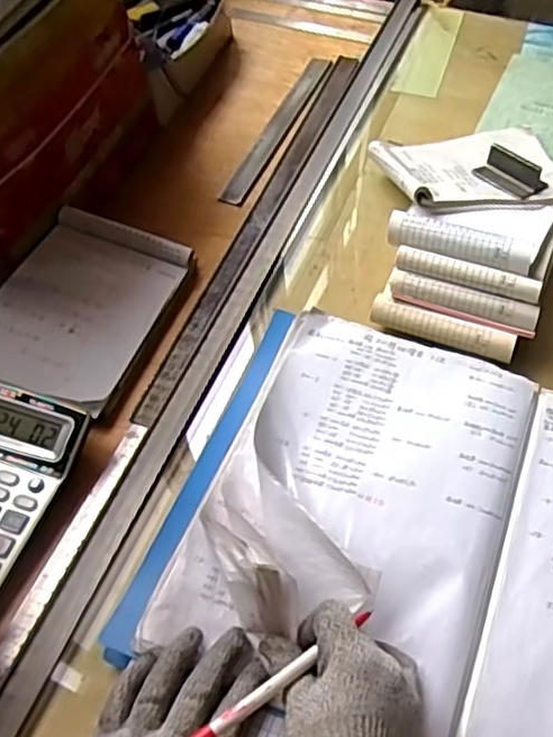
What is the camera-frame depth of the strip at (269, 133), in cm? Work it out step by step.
Opposite edges: (323, 59), (227, 204)
Physical span parallel to the image plane ≈ 21.1 cm
Apparent span = sqrt((323 - 227)^2 + (204 - 59)^2) = 174 px
Focal length ≈ 690 px
Distance from the camera = focal length * physical span / apparent span = 690 * 21.1 / 174 = 83.7 cm
